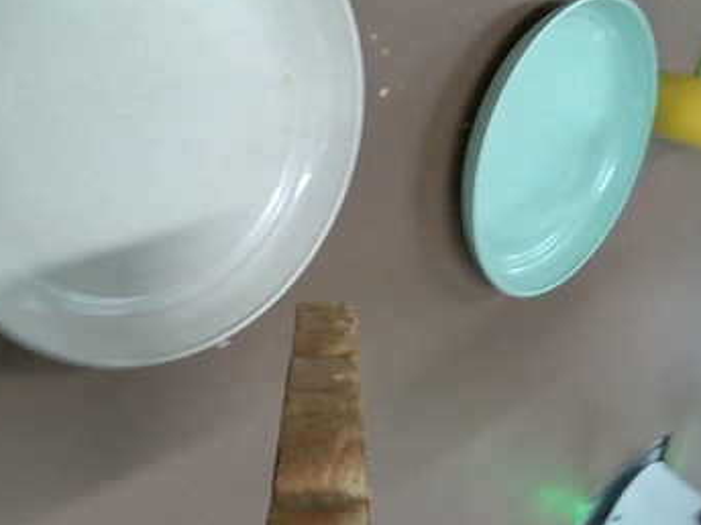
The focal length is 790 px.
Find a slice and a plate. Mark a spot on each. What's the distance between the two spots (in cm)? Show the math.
Slice: at (316, 521), depth: about 12.4 cm
Plate: at (17, 167), depth: about 28.9 cm
Gap in the image plane: about 15.4 cm
Depth gap = 28.9 - 12.4 = 16.5 cm
Straight-line distance = sqrt(gap in the image plane^2 + depth gap^2) = sqrt(15.4^2 + 16.5^2) = 22.6 cm
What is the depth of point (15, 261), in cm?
29.9
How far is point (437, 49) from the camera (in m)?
0.433
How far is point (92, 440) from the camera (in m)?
0.378
